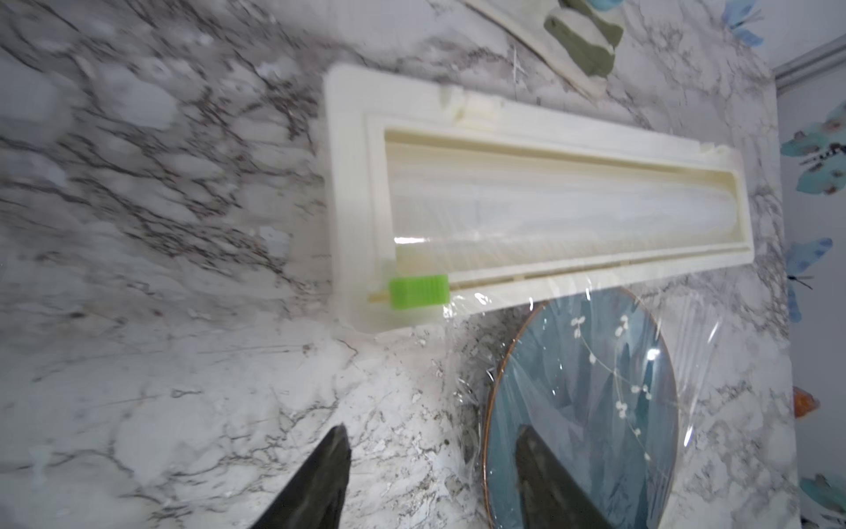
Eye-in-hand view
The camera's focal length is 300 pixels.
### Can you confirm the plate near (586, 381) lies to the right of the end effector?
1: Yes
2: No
1

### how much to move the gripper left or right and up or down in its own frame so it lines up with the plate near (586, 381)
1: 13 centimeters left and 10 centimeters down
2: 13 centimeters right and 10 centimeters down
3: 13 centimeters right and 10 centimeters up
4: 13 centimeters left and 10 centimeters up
2

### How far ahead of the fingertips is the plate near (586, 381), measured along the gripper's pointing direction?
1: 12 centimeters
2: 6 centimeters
1

